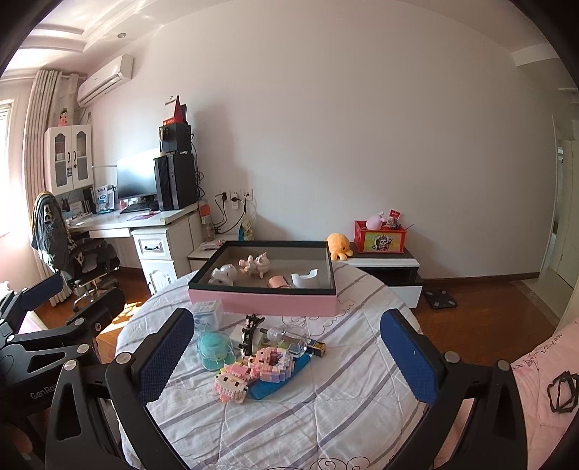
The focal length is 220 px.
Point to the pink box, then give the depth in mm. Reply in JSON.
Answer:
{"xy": [274, 302], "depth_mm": 388}

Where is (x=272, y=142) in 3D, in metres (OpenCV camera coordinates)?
(-0.089, -0.719, 1.410)

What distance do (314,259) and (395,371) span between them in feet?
1.259

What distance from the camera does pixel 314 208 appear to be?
1538 millimetres

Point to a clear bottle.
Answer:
(289, 338)

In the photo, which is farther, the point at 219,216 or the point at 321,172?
the point at 219,216

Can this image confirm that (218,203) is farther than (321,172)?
Yes

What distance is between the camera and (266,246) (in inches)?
23.73

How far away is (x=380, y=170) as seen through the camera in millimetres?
1385

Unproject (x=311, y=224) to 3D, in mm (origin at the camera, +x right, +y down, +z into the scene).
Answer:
(185, -166, 1582)

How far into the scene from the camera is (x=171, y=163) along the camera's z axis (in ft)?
3.907

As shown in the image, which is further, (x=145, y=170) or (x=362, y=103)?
(x=145, y=170)

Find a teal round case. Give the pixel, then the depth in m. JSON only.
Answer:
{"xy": [214, 349], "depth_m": 0.285}

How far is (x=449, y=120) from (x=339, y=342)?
71.58 inches

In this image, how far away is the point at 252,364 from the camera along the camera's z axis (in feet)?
0.836

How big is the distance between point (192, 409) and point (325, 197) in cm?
146.1

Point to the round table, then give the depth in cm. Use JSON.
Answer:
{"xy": [325, 415], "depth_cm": 20.5}

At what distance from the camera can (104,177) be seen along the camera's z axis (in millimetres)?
1649

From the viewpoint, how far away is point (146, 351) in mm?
68

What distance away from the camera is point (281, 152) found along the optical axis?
4.681ft

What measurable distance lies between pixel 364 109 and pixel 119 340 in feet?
5.557
